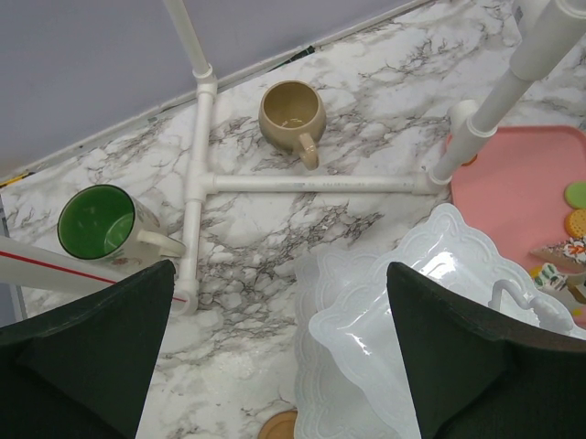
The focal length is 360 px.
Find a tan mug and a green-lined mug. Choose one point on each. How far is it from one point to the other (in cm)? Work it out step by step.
Tan mug: pixel (291, 114), depth ≈ 56.2 cm
Green-lined mug: pixel (104, 228), depth ≈ 51.0 cm
Difference in the image plane ≈ 32.0 cm
Depth difference = 56.2 - 51.0 = 5.2 cm
Total distance = √(difference in the image plane² + depth difference²) = √(32.0² + 5.2²) = 32.4 cm
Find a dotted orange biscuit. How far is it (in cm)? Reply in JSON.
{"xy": [572, 219], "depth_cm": 51.5}
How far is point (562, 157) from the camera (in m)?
0.556
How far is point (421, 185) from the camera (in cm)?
52.7
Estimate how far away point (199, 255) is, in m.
0.545
